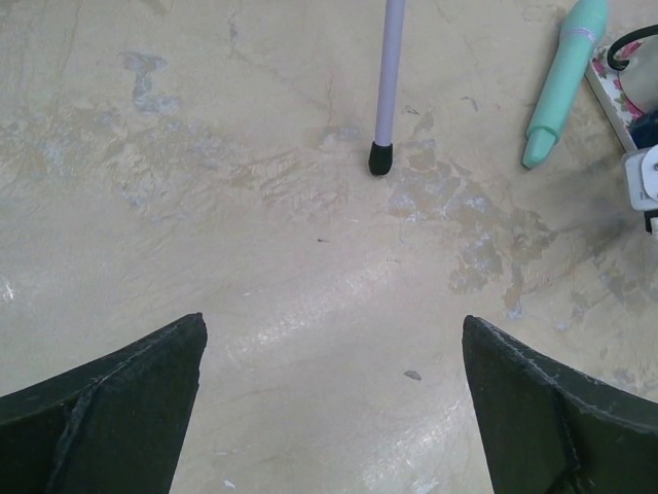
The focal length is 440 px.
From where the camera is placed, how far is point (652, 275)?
16.58 inches

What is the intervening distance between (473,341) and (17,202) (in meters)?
0.31

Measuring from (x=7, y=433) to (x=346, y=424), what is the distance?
272 millimetres

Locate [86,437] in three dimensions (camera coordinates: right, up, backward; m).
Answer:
(-0.044, -0.035, -0.083)

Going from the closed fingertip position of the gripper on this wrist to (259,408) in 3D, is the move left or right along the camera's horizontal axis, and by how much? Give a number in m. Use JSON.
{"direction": "left", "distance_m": 0.048}

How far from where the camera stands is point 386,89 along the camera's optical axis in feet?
1.09

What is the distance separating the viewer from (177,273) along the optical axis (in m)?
0.32

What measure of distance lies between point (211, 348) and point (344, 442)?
113mm

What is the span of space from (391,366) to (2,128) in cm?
32.3

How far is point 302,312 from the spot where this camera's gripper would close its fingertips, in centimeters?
18.2

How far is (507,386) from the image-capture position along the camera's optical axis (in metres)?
0.10

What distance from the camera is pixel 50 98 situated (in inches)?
13.12

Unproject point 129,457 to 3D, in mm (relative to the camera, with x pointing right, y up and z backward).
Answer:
(-44, -46, -99)

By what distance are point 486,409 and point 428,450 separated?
0.23 metres

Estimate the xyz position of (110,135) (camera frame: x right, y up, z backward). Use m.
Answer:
(-0.160, 0.082, -0.335)

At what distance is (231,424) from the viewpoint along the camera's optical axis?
295 mm

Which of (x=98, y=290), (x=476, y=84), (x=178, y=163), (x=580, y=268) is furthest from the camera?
(x=476, y=84)

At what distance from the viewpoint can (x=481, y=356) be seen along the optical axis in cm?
12.2

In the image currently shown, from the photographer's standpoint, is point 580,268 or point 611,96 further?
point 611,96

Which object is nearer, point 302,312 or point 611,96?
point 302,312

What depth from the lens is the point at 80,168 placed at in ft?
1.06

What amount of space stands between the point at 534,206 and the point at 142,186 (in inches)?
13.44

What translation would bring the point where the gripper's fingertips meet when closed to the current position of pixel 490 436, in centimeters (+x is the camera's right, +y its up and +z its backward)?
(4.1, -2.5, 3.4)

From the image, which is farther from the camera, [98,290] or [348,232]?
[348,232]

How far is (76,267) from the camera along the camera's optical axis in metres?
0.30

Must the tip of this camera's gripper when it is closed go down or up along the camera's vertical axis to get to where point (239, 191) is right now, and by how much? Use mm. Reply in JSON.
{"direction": "up", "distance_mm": 68}

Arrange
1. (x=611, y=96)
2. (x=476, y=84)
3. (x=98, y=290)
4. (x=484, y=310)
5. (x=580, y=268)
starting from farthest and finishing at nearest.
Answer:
(x=611, y=96), (x=476, y=84), (x=580, y=268), (x=484, y=310), (x=98, y=290)
